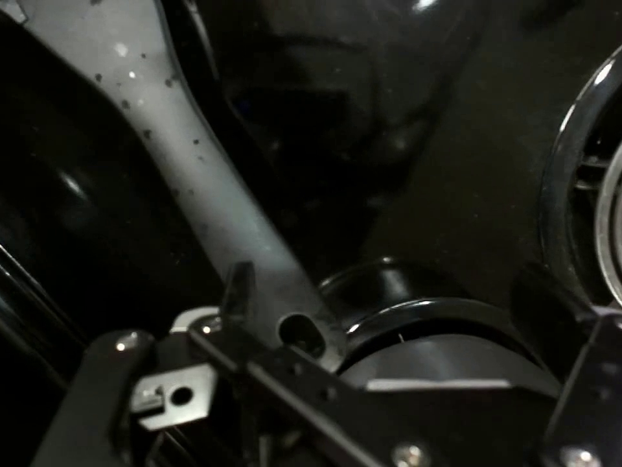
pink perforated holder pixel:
Not in this picture
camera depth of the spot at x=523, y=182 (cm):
29.2
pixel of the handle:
x=217, y=189
